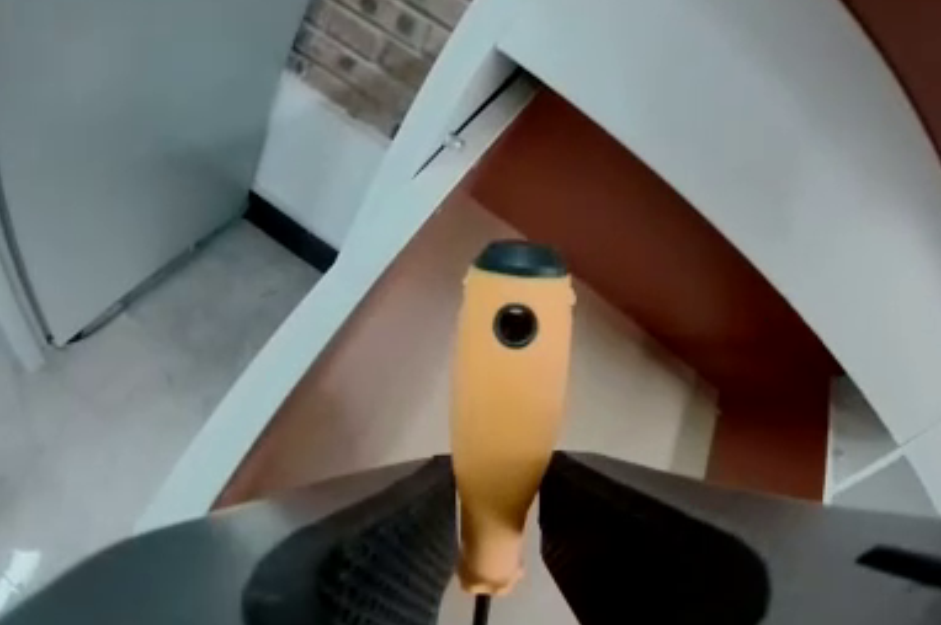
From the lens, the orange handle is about 8.8 centimeters away.
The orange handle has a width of 2.8 centimeters.
